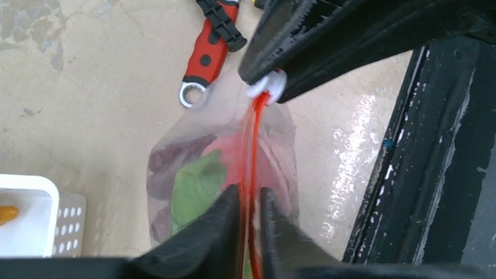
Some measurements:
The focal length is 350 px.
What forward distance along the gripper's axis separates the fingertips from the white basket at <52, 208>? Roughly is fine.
roughly 6 centimetres

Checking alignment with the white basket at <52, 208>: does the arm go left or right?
left

